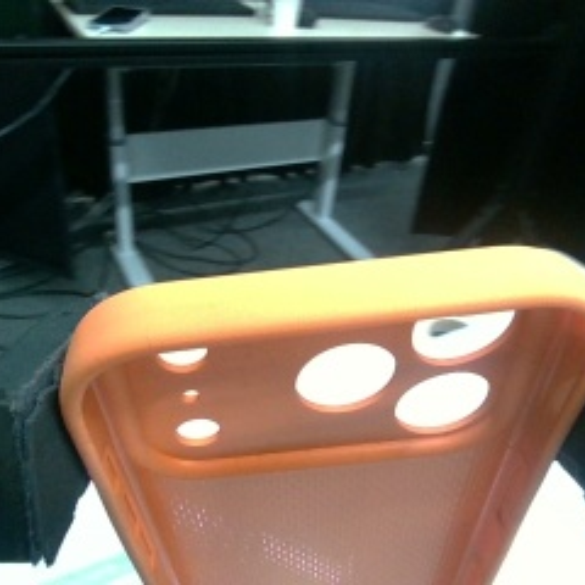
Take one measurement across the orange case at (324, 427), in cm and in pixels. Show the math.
Real span ≈ 7.1 cm
Edge pixels: (79, 446), (578, 408)
Span in pixels = sqrt((578 - 79)^2 + (446 - 408)^2) = 500 px
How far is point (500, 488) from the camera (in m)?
0.09
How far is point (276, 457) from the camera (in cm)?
8.9
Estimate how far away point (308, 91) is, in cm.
204.1
